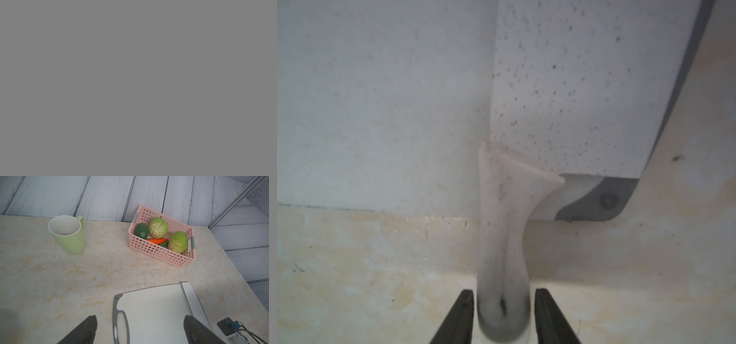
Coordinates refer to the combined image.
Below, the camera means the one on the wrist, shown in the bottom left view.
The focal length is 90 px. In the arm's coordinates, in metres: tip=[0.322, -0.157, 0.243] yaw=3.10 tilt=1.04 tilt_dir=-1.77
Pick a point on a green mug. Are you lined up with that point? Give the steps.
Green mug: at (70, 241)
Where the gripper would land, going straight down: (117, 322)
Error right in the picture: about -0.167 m
Error up in the picture: about 0.190 m
Picture right, in the arm's axes = (cos(yaw), sin(yaw)) = (cos(3.10), sin(3.10)) = (-0.999, 0.042)
Picture up, in the arm's axes = (-sin(yaw), cos(yaw)) = (-0.042, -0.999)
Move = error right * picture right + error up * picture up = -0.167 * (-0.999, 0.042) + 0.190 * (-0.042, -0.999) = (0.159, -0.197) m
Goal = tip + move = (0.322, -0.157) + (0.159, -0.197) = (0.481, -0.354) m
Distance to move = sqrt(0.159^2 + (-0.197)^2) = 0.253 m
Lined up (within 0.02 m)? 0.253 >= 0.02, so no
